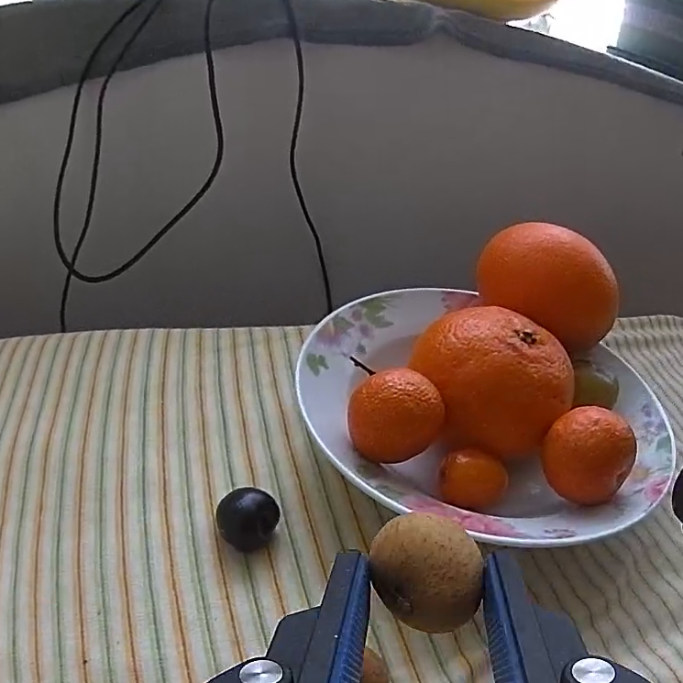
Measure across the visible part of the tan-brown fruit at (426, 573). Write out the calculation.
Real size ≈ 2.5 cm
Endpoints: (426, 514), (426, 631)
Apparent size = 631 − 514 = 117 px
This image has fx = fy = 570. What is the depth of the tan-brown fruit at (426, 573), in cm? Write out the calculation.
Distance from the camera = focal length × real size ÷ apparent size = 570 × 2.5 ÷ 117 = 12.2 cm
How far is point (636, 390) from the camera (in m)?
0.28
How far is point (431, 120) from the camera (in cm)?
40.2
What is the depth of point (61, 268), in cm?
35.9
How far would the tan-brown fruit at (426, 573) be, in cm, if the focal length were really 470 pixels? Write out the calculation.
Distance from the camera = focal length × real size ÷ apparent size = 470 × 2.5 ÷ 117 = 10.0 cm
